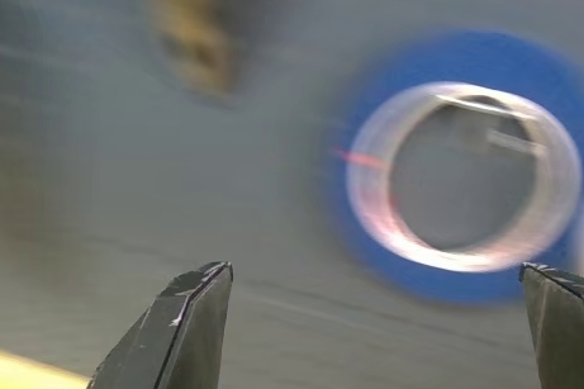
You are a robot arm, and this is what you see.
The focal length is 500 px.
From the lens, the tape roll at [460, 67] is about 19 cm away.
The width across the tape roll at [460, 67] works out to 10 cm.
